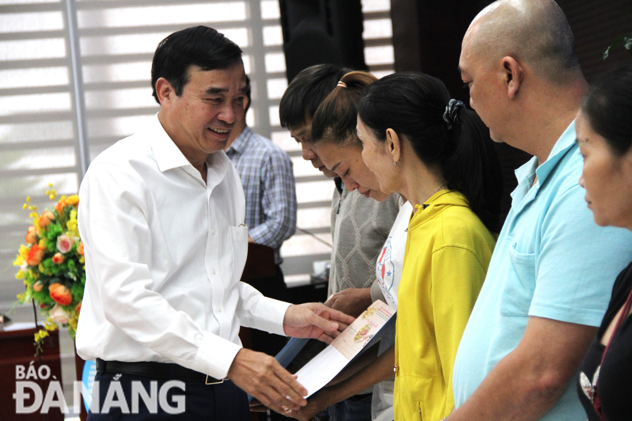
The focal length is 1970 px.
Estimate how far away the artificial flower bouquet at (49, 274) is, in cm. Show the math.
Opposite edges: (28, 196), (35, 354)
Actual span ≈ 34.8 cm
Span in pixels = √((35 - 28)² + (354 - 196)²) = 158 px
Distance from the camera = focal length × actual span / span in pixels = 1970 × 34.8 / 158 = 433.9 cm
